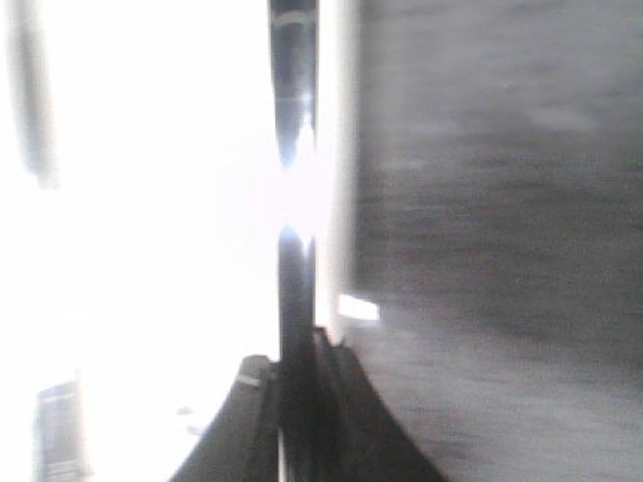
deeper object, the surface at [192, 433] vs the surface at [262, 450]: surface at [192, 433]
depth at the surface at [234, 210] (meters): 0.185
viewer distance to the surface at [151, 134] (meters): 0.186
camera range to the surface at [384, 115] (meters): 0.175
